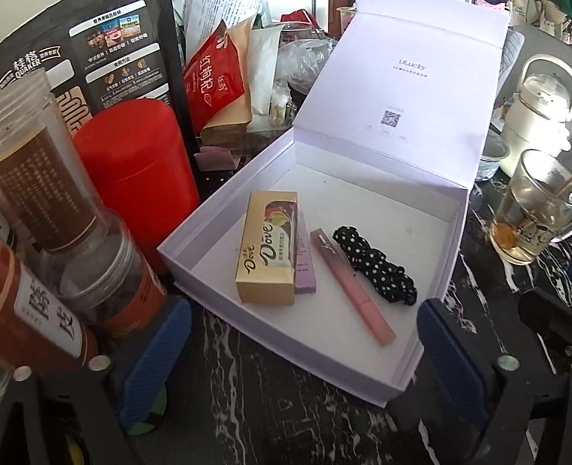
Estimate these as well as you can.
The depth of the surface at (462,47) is 300 millimeters.
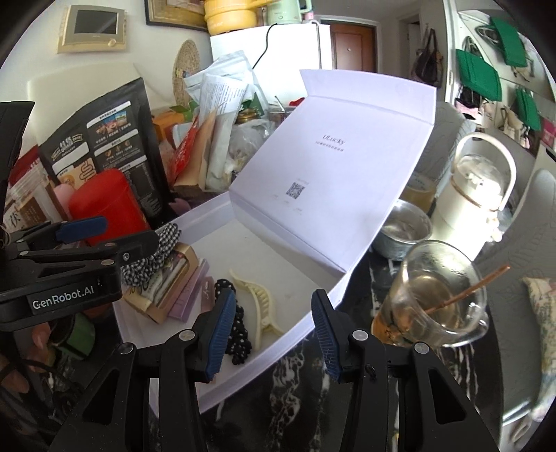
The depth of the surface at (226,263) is 293 millimeters.
